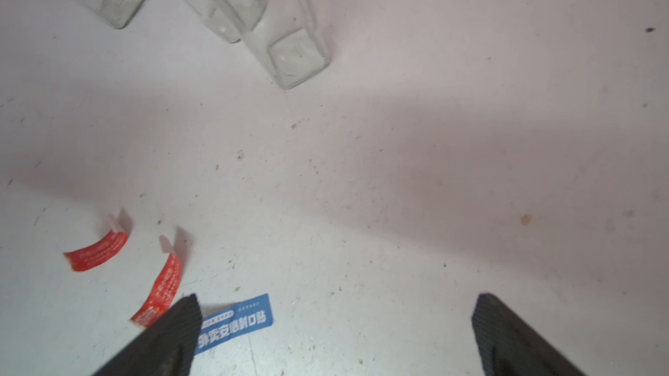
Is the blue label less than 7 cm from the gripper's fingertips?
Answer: No
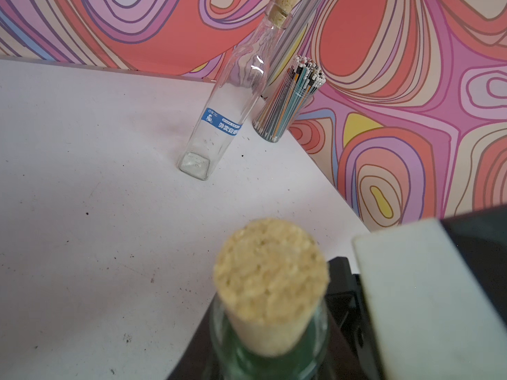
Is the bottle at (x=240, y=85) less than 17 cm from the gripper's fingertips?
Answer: No
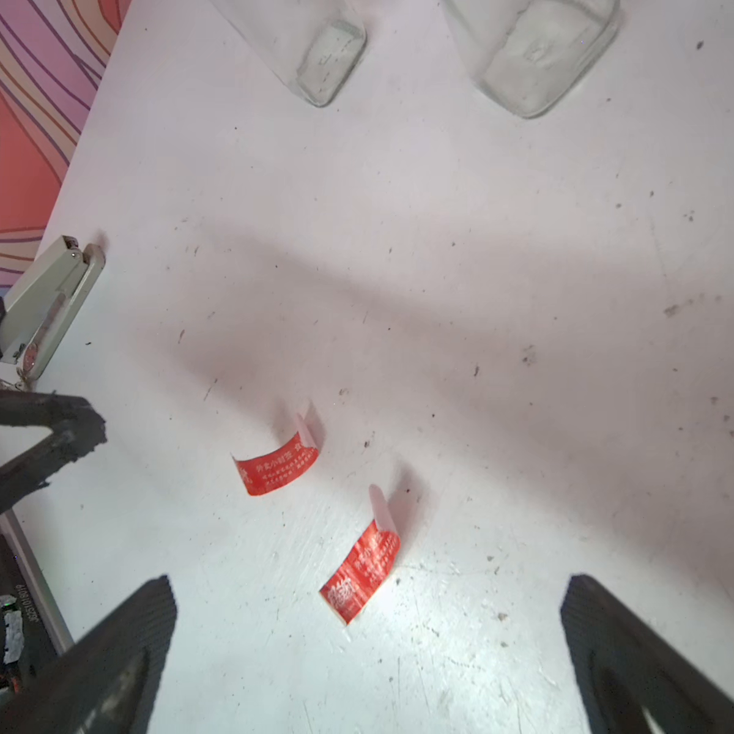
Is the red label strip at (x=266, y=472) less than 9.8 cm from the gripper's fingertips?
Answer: No
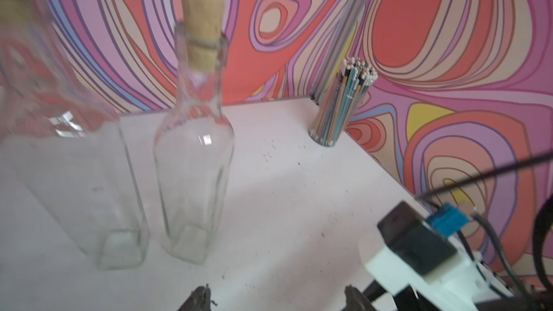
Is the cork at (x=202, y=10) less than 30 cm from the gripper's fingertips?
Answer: Yes
